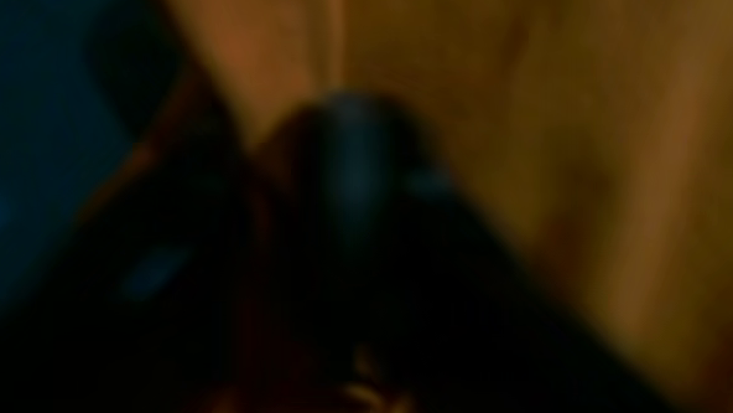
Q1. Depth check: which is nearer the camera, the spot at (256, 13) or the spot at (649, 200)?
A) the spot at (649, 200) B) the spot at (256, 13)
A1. B

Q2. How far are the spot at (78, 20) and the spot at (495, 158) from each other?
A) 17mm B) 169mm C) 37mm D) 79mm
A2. D

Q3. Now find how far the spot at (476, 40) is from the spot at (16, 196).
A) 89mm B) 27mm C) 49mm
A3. A

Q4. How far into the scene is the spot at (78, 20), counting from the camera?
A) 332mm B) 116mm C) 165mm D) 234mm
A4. B

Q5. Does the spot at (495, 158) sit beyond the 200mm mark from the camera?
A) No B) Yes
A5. A

